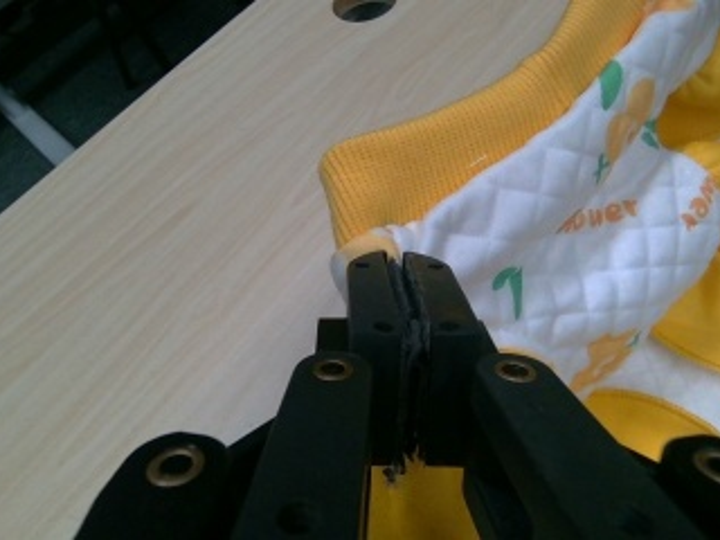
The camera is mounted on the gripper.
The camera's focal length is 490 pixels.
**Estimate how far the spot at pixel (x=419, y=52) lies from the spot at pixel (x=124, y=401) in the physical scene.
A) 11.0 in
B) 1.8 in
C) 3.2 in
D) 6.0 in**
A

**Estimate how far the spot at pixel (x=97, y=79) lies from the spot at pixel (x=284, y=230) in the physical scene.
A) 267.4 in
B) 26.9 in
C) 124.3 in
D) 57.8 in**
D

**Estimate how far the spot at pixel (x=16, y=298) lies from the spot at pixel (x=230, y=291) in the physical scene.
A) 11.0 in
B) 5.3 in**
B

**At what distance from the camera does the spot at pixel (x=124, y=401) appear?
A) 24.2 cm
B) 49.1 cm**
A

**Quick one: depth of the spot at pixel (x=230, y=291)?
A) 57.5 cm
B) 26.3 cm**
B

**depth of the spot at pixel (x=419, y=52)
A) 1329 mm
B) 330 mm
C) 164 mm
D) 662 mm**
B

